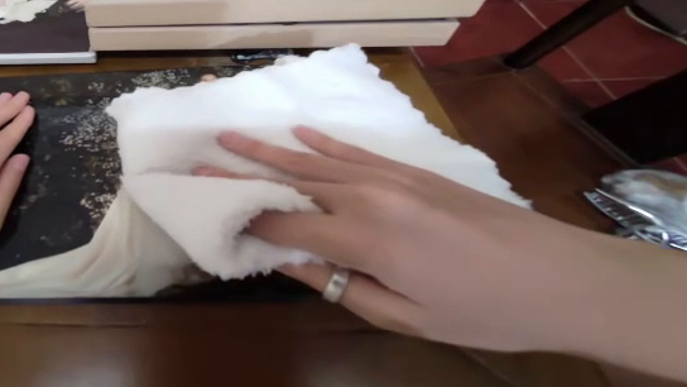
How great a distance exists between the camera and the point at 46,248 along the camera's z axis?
7.88 inches

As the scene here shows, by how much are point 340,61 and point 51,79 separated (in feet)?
0.646

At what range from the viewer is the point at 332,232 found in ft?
0.583

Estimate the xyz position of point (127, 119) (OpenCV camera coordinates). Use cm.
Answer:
(-11.3, -5.0, 21.5)

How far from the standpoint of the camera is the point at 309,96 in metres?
0.248

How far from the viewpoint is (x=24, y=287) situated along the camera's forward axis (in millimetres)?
190

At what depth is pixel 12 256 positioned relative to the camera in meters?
0.191

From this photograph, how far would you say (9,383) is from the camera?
200mm

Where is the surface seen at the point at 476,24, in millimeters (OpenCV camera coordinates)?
(442, -748, 1605)

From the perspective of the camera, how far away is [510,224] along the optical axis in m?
0.193

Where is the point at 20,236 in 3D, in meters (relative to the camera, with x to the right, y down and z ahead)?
(-0.166, 0.043, 0.195)

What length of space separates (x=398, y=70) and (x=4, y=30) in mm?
323

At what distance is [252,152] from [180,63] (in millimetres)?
134

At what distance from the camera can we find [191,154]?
226 mm

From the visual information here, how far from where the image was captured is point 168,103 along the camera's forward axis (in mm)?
218
